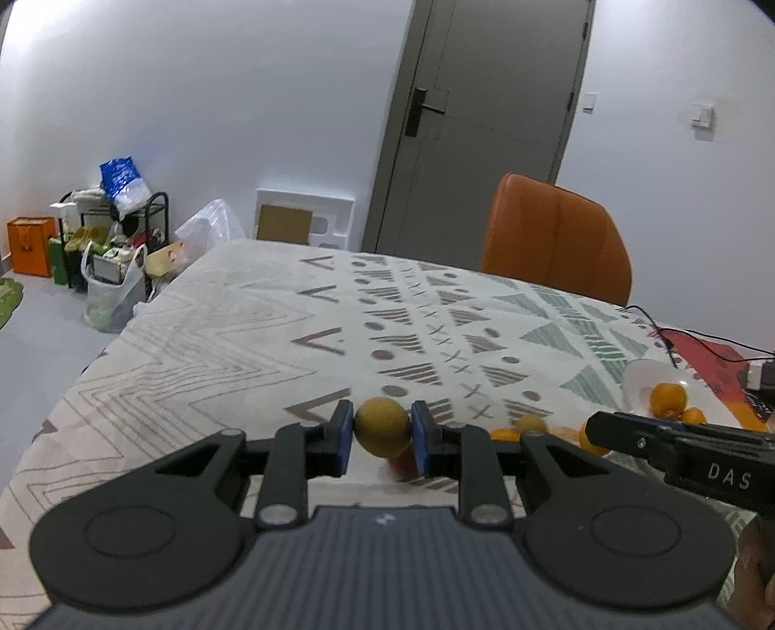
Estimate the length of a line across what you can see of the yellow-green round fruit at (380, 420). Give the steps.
Real size: about 2.4 cm
Opposite edges: (379, 397), (384, 457)
Size in the image = sqrt((384 - 379)^2 + (457 - 397)^2) = 60 px
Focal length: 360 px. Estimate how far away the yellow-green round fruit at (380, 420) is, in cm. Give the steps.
Depth = focal length * real size / size in the image = 360 * 2.4 / 60 = 14.4 cm
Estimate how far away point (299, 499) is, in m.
0.07
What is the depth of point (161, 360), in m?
0.23
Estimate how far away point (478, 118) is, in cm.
143.0
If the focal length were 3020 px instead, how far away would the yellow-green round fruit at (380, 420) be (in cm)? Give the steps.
Depth = focal length * real size / size in the image = 3020 * 2.4 / 60 = 120.8 cm
